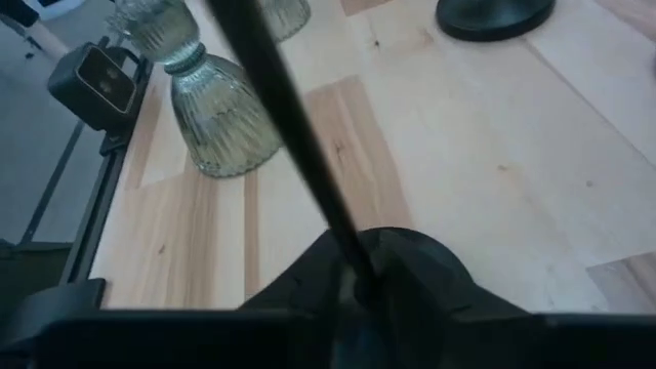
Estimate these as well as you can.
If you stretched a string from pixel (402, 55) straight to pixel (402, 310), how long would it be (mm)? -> about 175 mm
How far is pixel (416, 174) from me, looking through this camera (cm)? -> about 16 cm
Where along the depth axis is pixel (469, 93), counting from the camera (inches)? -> about 7 in
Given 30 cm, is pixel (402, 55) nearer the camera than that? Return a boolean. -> true
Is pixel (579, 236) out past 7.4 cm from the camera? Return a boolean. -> true
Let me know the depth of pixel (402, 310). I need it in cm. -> about 8 cm
